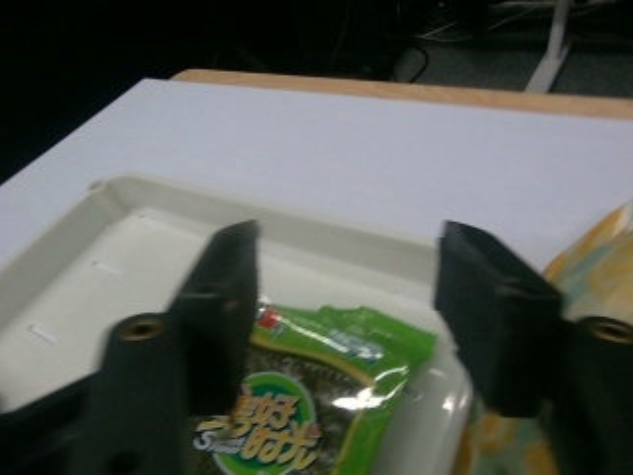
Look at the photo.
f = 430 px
Tell me which of the point at <179, 335> and the point at <400, 74> is more distant from the lens.

The point at <400, 74>.

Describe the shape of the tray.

The tray looks rectangular, with rounded corners and a low raised rim.

Can you tell me whether the packet at <303, 406> or the tray at <84, 287> is closer to the camera?

The packet.

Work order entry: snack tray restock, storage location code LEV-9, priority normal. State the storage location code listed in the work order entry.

The storage location code is LEV-9.

How far are the point at <307, 135> and the packet at <303, 406> from each other (mm)?

Roughly 266mm.

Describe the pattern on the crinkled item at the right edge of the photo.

It has a blotchy pattern of yellow and orange patches on a pale background.

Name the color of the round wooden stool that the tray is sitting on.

There's no stool; it's on a white tabletop.

